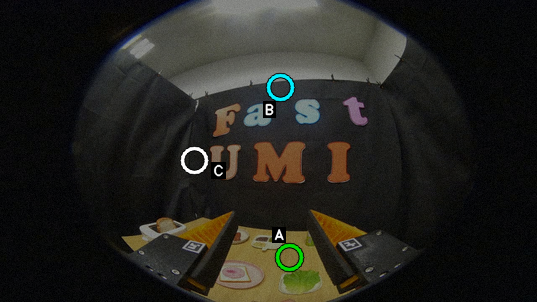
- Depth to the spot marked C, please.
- 46.7 inches
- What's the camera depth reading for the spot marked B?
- 47.4 inches
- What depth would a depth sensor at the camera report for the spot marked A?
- 17.0 inches
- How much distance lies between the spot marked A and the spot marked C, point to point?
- 47.7 inches
